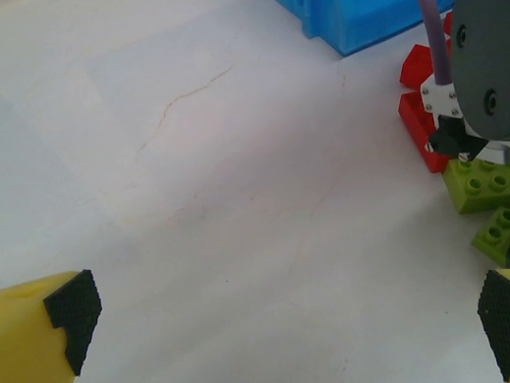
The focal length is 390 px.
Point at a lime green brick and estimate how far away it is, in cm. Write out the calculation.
Location: (496, 235)
Edge pixels: (487, 256), (503, 207)
Apparent size = sqrt((503 - 487)^2 + (256 - 207)^2) = 52 px
True size: about 3.2 cm
Depth = focal length * true size / apparent size = 390 * 3.2 / 52 = 24.0 cm
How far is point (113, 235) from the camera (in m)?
0.269
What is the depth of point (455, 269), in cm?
23.2
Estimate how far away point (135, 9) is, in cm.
45.5
